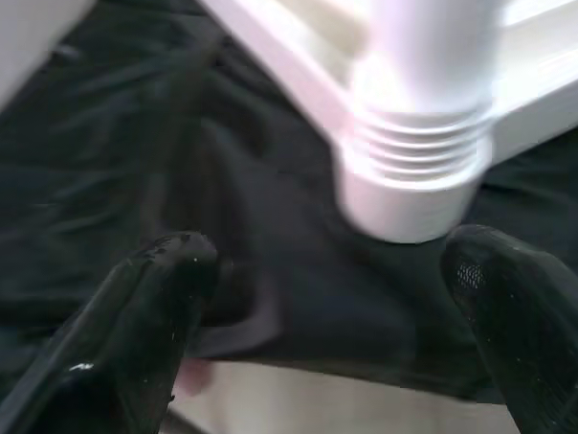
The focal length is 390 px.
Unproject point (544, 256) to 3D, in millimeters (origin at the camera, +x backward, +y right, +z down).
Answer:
(-72, 48, 7)

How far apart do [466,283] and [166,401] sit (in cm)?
7.0

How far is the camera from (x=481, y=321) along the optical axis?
0.08 meters

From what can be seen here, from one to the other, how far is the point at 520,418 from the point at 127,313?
0.07 meters

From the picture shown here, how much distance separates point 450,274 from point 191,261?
0.06 metres

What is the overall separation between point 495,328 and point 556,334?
0.73 inches

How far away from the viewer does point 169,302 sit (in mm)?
75

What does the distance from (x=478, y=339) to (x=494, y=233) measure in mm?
24

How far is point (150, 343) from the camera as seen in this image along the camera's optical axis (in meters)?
0.07

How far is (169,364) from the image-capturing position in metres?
0.08

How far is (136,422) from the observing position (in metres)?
0.06

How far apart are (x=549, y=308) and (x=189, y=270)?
6.8 cm

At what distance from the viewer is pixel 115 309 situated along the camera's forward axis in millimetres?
63

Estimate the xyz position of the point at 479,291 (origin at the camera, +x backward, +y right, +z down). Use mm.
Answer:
(-84, 42, 16)

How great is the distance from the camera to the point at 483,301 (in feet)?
0.27

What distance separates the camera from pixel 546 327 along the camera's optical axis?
6.3 centimetres

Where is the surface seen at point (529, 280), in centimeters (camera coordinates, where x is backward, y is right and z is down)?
(-6.8, 4.3, 1.1)

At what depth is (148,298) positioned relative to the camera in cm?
6.7
